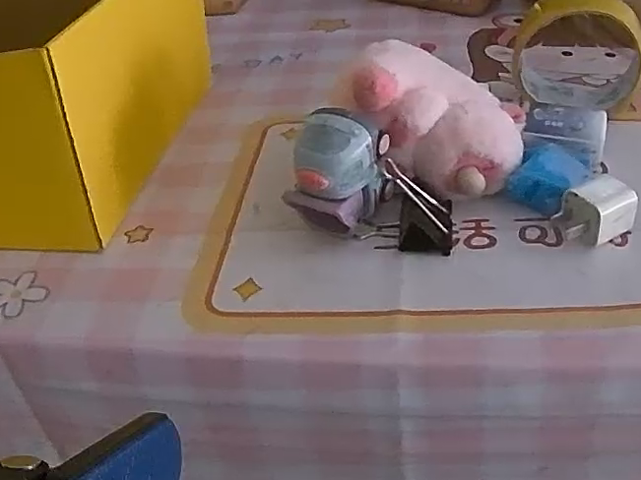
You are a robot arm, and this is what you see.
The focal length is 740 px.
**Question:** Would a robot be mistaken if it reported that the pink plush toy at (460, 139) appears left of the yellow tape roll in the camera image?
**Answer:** no

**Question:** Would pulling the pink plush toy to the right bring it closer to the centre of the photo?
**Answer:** no

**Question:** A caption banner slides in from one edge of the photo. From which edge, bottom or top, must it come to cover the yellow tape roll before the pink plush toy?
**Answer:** top

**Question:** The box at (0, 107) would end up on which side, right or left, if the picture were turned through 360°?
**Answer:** left

